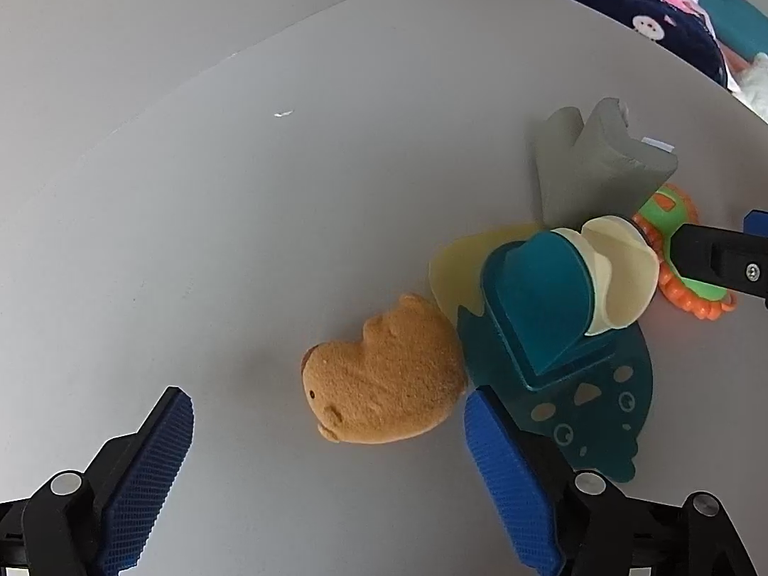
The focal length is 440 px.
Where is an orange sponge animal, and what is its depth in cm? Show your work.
Pixel: (382, 379)
Edges: (316, 420), (458, 339)
Size in pixels = sqrt((458 - 316)**2 + (420 - 339)**2) = 163 px
True size ~ 4.3 cm
Depth = focal length * true size / size in pixels = 440 * 4.3 / 163 = 11.6 cm
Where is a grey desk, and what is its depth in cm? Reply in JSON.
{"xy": [59, 237], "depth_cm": 16.9}
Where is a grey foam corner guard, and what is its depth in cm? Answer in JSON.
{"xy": [592, 166], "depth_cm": 12.1}
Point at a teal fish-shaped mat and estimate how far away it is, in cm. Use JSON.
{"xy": [592, 415], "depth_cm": 12.5}
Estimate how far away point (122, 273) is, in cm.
15.8
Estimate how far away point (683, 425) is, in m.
0.120
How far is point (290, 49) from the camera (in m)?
0.238
